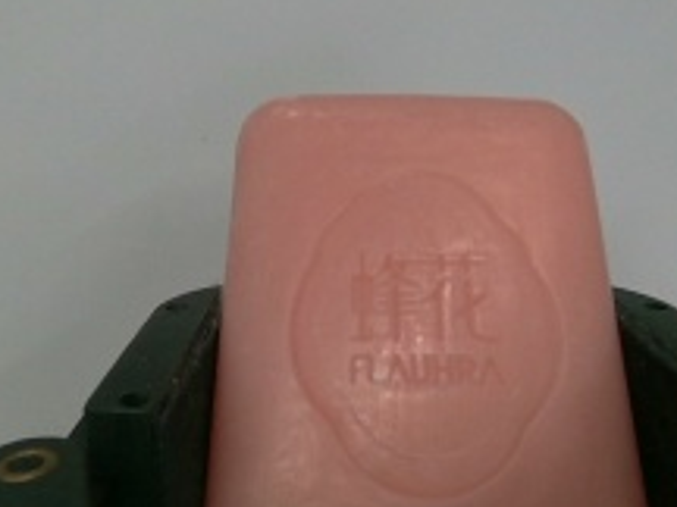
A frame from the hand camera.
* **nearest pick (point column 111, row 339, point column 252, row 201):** point column 252, row 201
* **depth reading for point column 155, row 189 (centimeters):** 16.6
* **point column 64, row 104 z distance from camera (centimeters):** 17.9
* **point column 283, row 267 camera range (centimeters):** 7.8
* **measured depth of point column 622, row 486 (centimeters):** 7.3
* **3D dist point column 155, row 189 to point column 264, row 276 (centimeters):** 9.7
